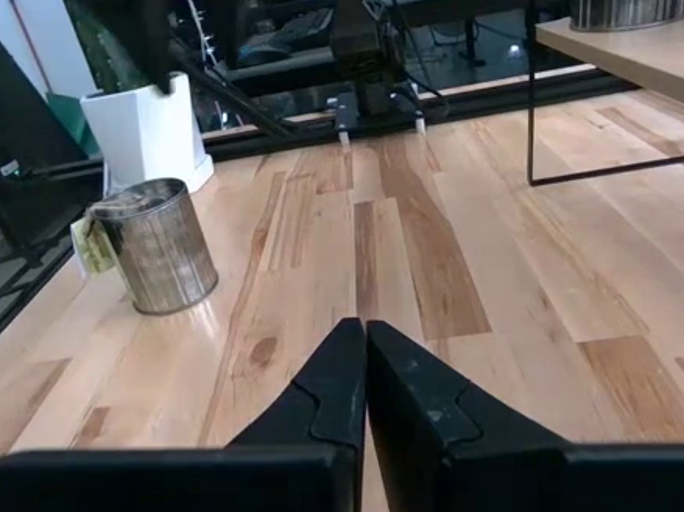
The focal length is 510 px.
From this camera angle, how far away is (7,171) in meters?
0.721

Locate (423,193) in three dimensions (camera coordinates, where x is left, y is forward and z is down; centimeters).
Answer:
(-8.3, 52.9, -6.4)

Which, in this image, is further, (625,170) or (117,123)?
(117,123)

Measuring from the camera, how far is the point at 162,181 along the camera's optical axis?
41.6 cm

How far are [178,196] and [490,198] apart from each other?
288 mm

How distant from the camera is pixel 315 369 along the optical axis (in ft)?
0.263

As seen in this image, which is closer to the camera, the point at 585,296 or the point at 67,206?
the point at 585,296

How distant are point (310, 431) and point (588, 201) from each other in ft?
1.488

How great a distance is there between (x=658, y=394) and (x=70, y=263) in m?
0.529

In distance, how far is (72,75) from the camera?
2630 millimetres

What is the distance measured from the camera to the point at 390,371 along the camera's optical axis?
81 mm

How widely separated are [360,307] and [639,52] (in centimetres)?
23.3

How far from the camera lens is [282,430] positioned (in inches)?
2.41

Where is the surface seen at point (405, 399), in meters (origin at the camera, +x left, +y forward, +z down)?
(-0.009, 0.073, 0.020)

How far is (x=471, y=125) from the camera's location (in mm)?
694

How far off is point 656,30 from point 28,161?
0.794 m

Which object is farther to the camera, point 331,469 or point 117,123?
point 117,123

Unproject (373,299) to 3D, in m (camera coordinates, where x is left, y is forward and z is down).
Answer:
(-0.023, 0.381, 0.032)

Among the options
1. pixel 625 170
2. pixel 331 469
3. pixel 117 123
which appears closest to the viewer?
pixel 331 469

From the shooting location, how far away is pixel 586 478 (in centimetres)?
3.7

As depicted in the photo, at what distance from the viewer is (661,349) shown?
0.291m

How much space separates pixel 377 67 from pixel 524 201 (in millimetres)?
316

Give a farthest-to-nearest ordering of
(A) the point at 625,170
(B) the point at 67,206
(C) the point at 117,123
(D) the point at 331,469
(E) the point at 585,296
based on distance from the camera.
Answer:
(B) the point at 67,206, (C) the point at 117,123, (A) the point at 625,170, (E) the point at 585,296, (D) the point at 331,469
